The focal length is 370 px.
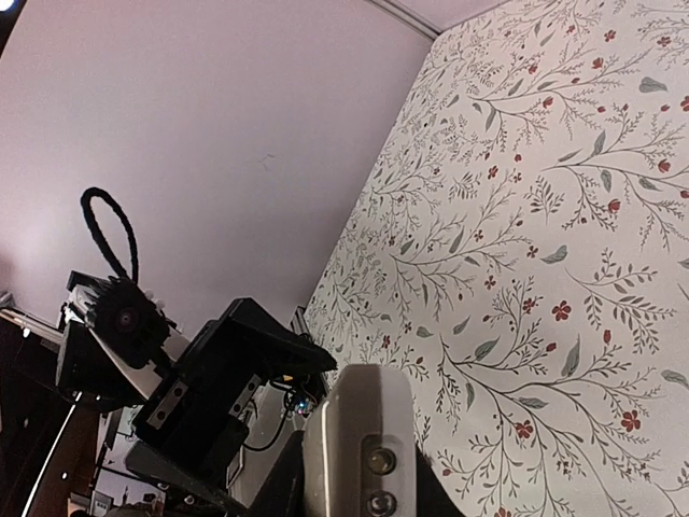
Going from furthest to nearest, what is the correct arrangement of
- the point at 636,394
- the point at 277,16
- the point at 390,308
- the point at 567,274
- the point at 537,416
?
1. the point at 277,16
2. the point at 390,308
3. the point at 567,274
4. the point at 537,416
5. the point at 636,394

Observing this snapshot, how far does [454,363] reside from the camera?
0.341m

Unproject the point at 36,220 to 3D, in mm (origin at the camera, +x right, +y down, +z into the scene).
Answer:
(-709, -84, 630)

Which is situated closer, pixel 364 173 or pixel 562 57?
pixel 562 57

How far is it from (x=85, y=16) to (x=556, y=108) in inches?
34.90

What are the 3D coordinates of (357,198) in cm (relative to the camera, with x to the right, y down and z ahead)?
(2.7, -13.2, 82.3)

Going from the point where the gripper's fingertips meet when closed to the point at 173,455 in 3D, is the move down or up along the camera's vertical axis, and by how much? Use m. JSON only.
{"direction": "down", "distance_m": 0.075}

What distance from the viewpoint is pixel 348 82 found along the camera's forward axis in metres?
0.744

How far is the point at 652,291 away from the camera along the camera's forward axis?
7.24 inches

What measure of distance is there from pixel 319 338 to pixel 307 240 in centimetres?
24.0

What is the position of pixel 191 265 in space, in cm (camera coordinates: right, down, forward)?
(-34.3, 1.8, 76.7)

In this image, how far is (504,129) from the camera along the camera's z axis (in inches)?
15.55

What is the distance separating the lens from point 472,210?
1.326 ft

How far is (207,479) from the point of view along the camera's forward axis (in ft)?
0.647

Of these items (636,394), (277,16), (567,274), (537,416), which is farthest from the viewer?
(277,16)

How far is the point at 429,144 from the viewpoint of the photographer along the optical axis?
563mm

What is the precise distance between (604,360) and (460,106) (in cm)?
43.3

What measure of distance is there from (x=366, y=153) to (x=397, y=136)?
0.385 feet

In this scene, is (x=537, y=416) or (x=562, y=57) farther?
(x=562, y=57)

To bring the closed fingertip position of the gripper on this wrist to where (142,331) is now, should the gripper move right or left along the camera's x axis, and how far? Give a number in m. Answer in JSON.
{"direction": "left", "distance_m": 0.118}

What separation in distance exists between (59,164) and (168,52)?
34.0cm

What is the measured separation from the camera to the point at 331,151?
0.779m

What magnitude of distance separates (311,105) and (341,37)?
173mm

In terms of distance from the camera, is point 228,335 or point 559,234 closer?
point 228,335

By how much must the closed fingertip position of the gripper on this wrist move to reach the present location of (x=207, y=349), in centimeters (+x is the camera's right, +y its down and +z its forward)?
(-9.0, 0.6, 12.6)

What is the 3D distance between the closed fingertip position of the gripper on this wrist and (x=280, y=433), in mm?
659

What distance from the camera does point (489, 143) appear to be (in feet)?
1.361
